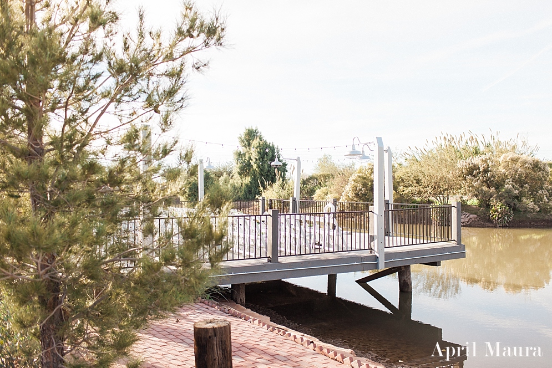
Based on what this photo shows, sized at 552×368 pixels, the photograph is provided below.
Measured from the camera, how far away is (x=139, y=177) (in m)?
3.17

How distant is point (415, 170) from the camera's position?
24.1 m

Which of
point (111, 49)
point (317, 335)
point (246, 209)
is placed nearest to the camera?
point (111, 49)

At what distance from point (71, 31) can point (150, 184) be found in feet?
4.22

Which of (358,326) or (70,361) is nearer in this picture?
(70,361)

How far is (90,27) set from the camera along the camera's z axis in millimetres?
3273

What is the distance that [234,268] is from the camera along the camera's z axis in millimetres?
7004

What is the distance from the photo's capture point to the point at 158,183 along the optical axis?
3.30 metres

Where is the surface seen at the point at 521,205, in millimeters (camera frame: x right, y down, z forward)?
(12732, 1138, 22609)

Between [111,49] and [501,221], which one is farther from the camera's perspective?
[501,221]

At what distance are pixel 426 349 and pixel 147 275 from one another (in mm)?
5328

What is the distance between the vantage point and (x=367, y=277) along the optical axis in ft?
35.4

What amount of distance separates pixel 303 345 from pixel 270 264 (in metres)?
2.19

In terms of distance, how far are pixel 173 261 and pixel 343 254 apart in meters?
5.78

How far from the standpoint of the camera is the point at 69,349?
3217mm

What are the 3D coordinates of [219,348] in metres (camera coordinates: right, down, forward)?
(-0.46, 1.35, 3.55)

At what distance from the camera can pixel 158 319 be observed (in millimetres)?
3104

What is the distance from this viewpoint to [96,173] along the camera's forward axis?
283 cm

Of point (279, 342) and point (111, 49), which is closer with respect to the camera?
point (111, 49)

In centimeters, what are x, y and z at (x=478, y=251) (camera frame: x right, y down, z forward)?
(707, 237, 1520)

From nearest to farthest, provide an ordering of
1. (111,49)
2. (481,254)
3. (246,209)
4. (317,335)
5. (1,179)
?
(1,179) → (111,49) → (317,335) → (481,254) → (246,209)

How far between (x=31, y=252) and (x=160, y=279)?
2.58ft

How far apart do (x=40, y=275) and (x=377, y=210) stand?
21.0 ft
